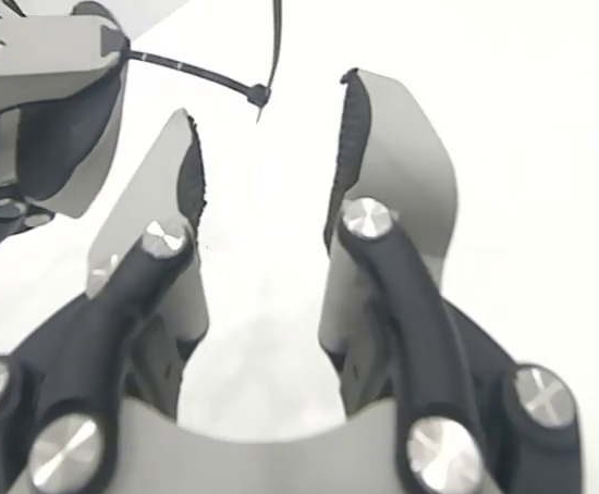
the spot at 524,402 distance to camera - 7.4cm
camera depth of the spot at 26,52 - 10.2cm
measured distance the spot at 430,368 to the spot at 26,52 - 10.4cm
sensor-to-spot at 438,96 distance - 36.3cm
3D dist the spot at 513,3 to the spot at 230,7 - 31.8cm
